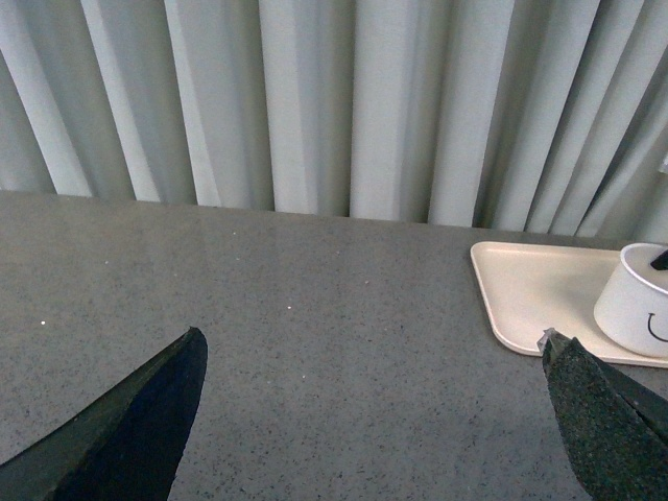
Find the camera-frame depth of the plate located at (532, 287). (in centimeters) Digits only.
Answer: 53.3
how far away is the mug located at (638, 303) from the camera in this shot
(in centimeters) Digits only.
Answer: 40.4
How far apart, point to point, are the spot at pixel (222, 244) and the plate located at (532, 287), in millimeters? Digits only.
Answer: 434
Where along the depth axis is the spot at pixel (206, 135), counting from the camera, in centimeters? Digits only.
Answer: 63.1
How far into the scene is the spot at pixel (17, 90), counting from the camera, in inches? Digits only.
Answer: 25.1
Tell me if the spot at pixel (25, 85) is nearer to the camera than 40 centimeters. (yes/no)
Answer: no
